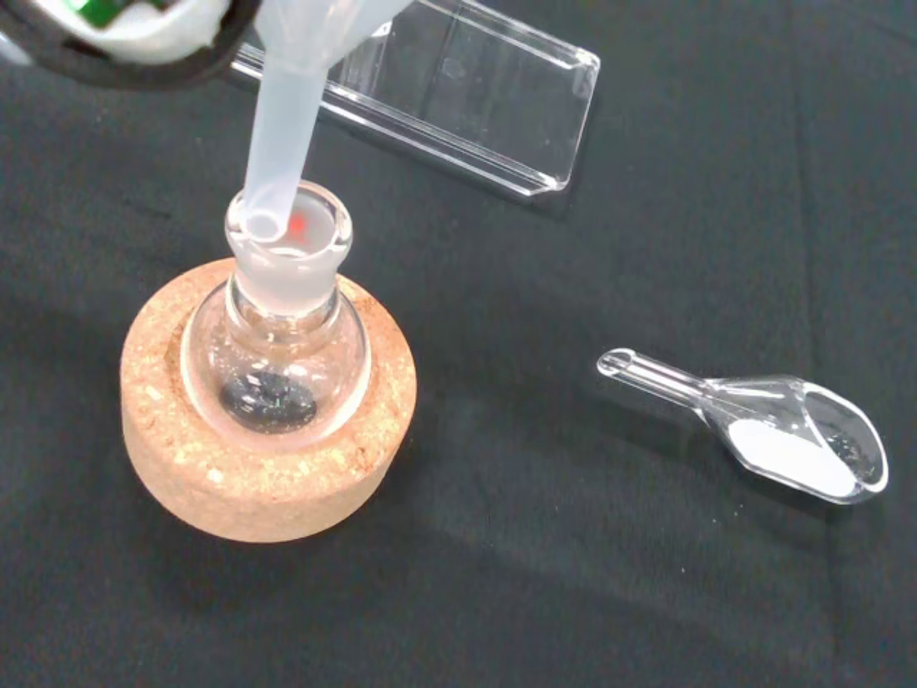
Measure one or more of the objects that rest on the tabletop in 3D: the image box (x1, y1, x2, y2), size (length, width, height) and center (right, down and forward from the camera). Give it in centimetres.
glass weighing scoop: [597, 348, 888, 505]; [10.4, 2.9, 2.7]; [9.8, 2.6, 30.1] cm

